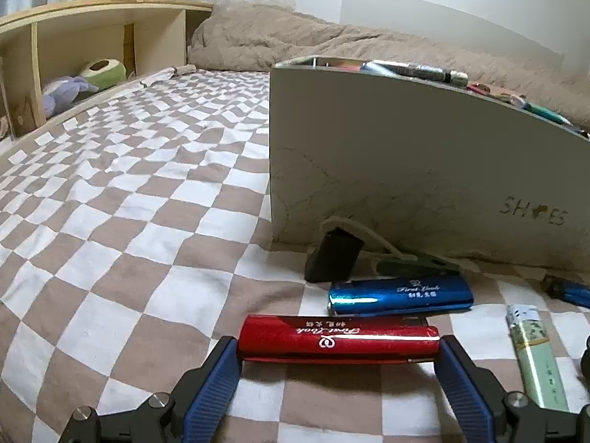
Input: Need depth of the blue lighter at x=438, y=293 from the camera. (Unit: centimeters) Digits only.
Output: 15.0
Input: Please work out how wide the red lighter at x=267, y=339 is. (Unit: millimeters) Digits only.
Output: 18
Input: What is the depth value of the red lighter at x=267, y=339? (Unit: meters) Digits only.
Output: 0.111
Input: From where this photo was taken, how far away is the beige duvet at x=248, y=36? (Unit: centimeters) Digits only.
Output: 78.9
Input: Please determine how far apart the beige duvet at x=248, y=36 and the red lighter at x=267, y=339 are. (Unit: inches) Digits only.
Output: 43.4
